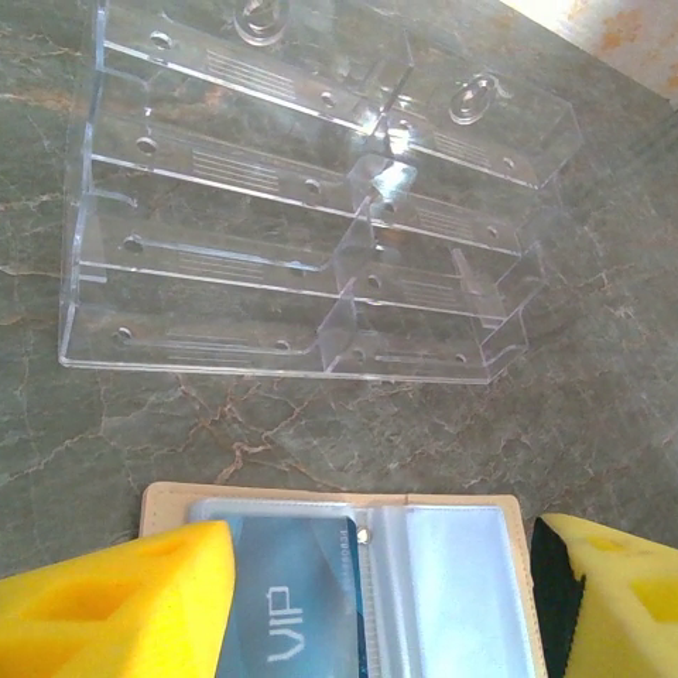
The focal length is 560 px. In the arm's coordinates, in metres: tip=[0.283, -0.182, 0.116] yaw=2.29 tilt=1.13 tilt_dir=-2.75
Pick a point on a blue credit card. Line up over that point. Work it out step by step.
Blue credit card: pixel (297, 615)
Spot straight below the gripper: (188, 614)
Offset right in the image ≈ 0.030 m
Offset up in the image ≈ 0.001 m
Image right, in the arm's axes = (cos(yaw), sin(yaw)) = (cos(2.29), sin(2.29)) = (-0.659, 0.752)
Image up, in the arm's axes = (-sin(yaw), cos(yaw)) = (-0.752, -0.659)
Move = offset right × image right + offset up × image up = 0.030 × (-0.659, 0.752) + 0.001 × (-0.752, -0.659) = (-0.021, 0.022) m
Goal = tip + move = (0.283, -0.182) + (-0.021, 0.022) = (0.262, -0.160) m
Length of the move = √((-0.021)² + 0.022²) = 0.030 m
Lined up already (within 0.02 m)? 0.030 ≥ 0.02, so no
